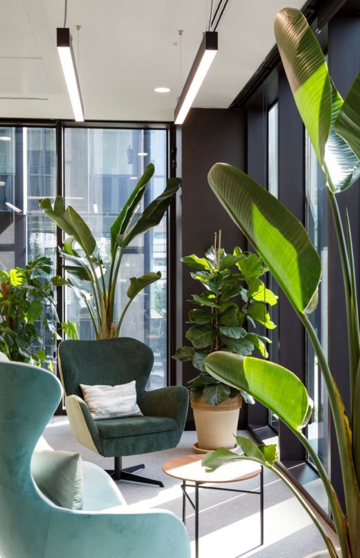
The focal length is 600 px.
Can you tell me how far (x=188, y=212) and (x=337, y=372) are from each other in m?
2.94

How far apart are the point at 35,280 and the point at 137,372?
5.68 feet

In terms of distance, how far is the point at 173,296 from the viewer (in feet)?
20.5

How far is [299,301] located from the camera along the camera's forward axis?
1377 millimetres

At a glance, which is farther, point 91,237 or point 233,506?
point 91,237

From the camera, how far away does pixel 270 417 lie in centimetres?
553

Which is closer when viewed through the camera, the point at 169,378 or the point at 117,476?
the point at 117,476

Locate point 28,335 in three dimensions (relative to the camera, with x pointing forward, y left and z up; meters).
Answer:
(5.72, 1.45, -0.54)

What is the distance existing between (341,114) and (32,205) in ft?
17.8

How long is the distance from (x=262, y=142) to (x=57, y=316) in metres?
2.62

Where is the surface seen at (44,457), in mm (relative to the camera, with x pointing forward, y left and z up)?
(2023, 460, -606)

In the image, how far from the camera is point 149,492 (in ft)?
13.1

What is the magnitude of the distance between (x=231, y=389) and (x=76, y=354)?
1.30m

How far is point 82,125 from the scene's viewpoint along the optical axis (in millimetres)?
6254

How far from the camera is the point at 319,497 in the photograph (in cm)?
366

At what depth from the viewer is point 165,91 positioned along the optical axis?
17.3ft

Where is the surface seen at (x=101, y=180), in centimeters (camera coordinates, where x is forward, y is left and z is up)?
(632, 84, 104)

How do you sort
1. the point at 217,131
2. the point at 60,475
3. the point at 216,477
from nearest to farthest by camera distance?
1. the point at 60,475
2. the point at 216,477
3. the point at 217,131

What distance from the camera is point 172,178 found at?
549 cm

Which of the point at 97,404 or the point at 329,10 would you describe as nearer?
the point at 329,10

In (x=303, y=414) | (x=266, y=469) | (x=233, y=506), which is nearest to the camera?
(x=303, y=414)

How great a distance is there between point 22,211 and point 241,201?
5186 mm

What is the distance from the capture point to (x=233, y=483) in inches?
165
